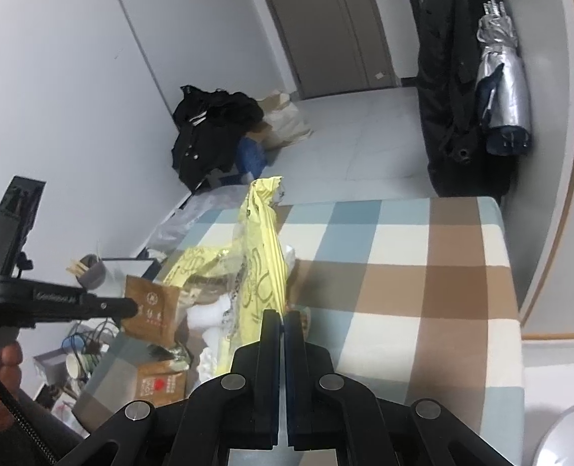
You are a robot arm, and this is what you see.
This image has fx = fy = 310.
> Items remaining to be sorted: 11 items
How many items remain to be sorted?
11 items
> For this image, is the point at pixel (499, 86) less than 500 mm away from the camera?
yes
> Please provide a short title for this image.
Gripper Over a Cluttered Checked Table
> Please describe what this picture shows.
A dark two-fingered gripper points towards a table with a checked blue, brown and cream covering, on which crumpled yellow material and other assorted items lie, while dark garments hang in the background.
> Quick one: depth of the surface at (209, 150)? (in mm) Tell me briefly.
About 1154 mm from the camera.
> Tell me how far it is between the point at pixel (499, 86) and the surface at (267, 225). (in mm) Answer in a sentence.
That's roughly 366 mm.
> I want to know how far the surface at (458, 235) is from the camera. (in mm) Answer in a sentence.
The surface at (458, 235) sits about 295 mm away.
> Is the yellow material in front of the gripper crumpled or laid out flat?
Crumpled
